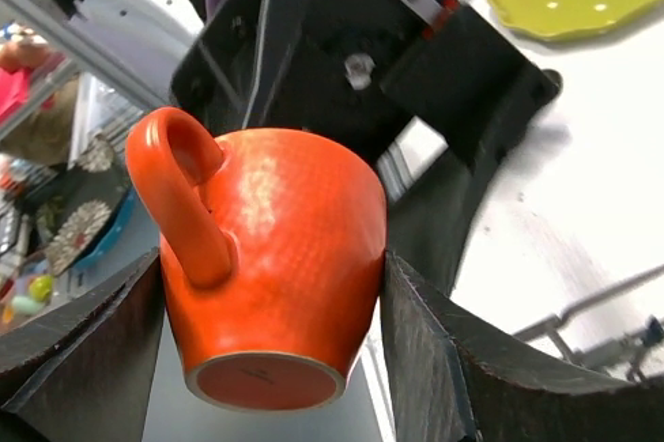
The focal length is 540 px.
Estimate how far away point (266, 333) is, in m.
0.112
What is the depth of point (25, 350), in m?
0.080
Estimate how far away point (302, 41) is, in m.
0.231
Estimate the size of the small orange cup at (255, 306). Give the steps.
True size: about 7.1 cm
Edge pixels: (255, 129), (255, 410)
Size in pixels = 410 - 129 = 281 px
